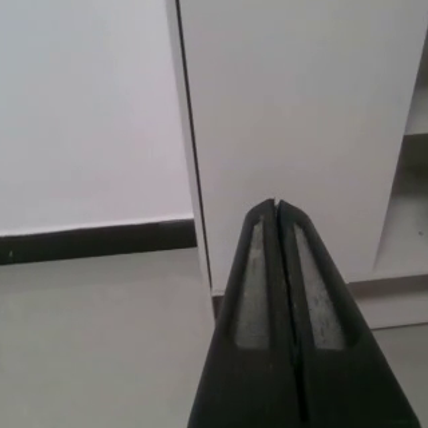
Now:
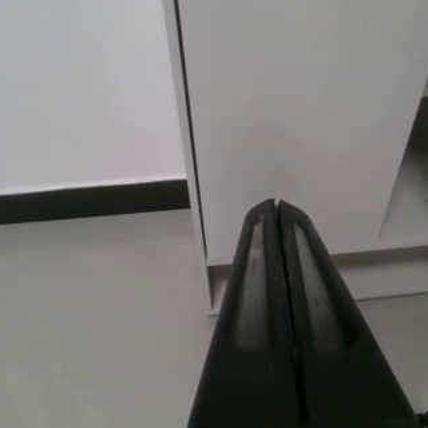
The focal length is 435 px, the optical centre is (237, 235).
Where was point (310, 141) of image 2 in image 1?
[305, 174]
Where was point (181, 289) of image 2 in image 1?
[187, 322]
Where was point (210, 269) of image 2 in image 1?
[215, 299]
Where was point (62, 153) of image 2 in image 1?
[76, 195]
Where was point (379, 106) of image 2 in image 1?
[365, 141]
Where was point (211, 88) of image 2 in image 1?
[214, 128]
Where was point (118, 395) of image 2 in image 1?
[125, 425]
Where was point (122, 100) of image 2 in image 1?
[133, 146]
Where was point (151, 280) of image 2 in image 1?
[159, 314]
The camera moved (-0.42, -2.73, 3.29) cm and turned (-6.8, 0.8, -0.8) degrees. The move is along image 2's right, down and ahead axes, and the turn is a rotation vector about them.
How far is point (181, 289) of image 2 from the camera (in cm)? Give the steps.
Same point in image 1: (187, 322)
Lens distortion: small
Corrected for the turn = (187, 322) rotated by (6.8, -0.8, 0.8) degrees = (181, 269)
Shift in y = 269 - 289 = -20 px
Pixels from centre = 269 - 235 = 34 px
Depth = (focal length × move down - pixels from centre × move ahead) / shift = (435 × (-2.73) - 34 × 3.29) / (-20) = (-1187.55 - 111.86) / (-20) = -1299.41 / (-20) = 65.0 cm
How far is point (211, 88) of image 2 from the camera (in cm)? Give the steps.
Same point in image 1: (214, 128)
Lens distortion: small
Corrected for the turn = (214, 128) rotated by (6.8, -0.8, 0.8) degrees = (209, 71)
Shift in y = 71 - 88 = -17 px
Pixels from centre = 71 - 235 = -164 px
Depth = (focal length × move down - pixels from centre × move ahead) / shift = (435 × (-2.73) - (-164) × 3.29) / (-17) = (-1187.55 - (-539.56)) / (-17) = -647.99 / (-17) = 38.1 cm
